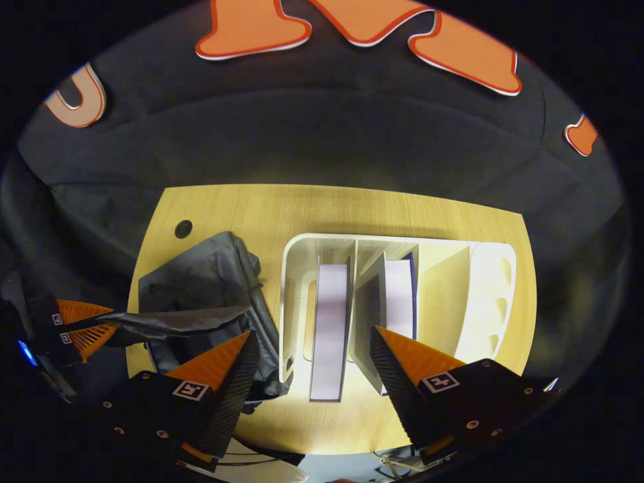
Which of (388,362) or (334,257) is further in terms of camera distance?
(334,257)

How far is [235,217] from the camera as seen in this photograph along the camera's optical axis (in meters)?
0.50

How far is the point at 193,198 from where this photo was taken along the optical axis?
0.52 m

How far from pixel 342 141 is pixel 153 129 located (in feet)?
1.13

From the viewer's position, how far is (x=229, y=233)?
0.45 m

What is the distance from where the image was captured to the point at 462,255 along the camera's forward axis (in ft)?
0.89

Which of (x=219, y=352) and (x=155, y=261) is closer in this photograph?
(x=219, y=352)

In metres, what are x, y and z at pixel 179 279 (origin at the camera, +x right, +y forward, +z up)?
(-0.305, 0.384, -0.092)

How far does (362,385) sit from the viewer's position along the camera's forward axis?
33.9 cm

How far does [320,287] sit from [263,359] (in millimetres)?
263

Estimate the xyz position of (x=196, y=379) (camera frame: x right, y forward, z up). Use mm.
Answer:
(-59, 70, -76)

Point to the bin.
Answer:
(297,267)

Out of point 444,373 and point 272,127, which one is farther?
point 272,127

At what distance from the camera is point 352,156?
37.7 centimetres

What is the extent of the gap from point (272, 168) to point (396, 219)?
1.019ft

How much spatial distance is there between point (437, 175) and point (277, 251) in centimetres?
39.5

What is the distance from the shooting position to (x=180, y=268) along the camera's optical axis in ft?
1.30

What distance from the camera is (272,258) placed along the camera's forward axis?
1.493 ft
